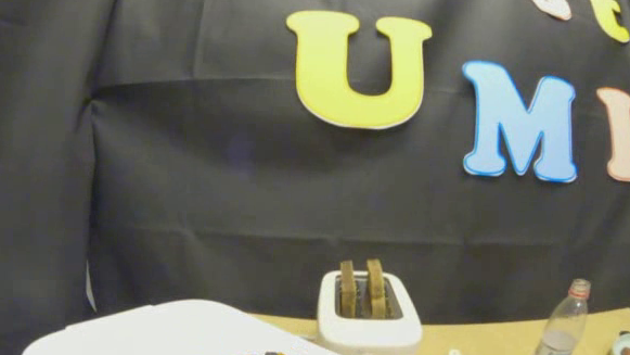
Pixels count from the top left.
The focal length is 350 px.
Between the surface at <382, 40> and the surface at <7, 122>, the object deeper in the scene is the surface at <382, 40>.
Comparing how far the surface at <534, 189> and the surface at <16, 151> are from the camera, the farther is the surface at <534, 189>.
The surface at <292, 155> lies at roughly 78.2 cm from the camera.
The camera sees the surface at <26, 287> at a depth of 57.0 cm.
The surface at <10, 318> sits 50.2 cm from the camera.
